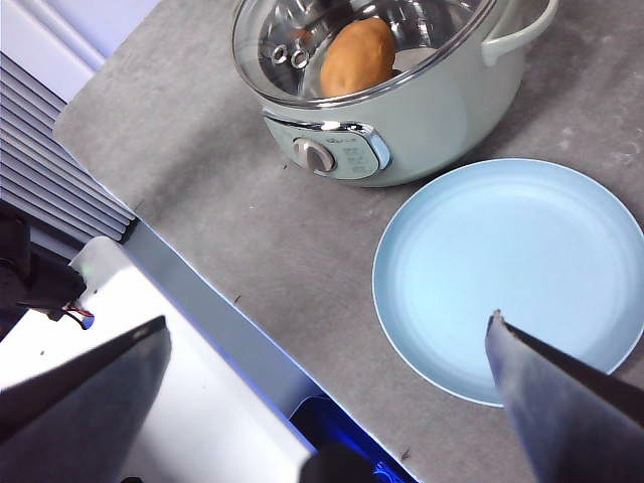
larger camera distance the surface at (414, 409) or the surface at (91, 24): surface at (91, 24)
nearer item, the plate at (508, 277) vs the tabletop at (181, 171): plate
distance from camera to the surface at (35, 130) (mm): 1350
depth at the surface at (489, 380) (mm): 335
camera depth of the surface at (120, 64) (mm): 763
